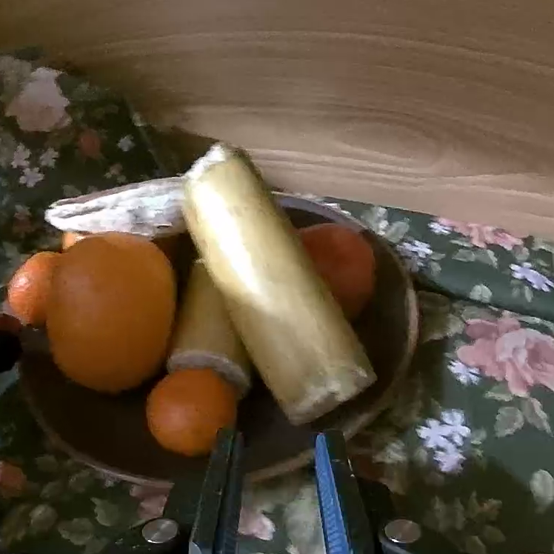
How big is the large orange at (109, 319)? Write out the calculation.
True size ≈ 6.2 cm
Edge pixels: (96, 390), (125, 233)
Size in the image = √((125 − 96)² + (390 − 233)²) = 160 px
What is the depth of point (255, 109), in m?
0.284
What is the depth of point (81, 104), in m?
0.254
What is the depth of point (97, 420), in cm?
17.8
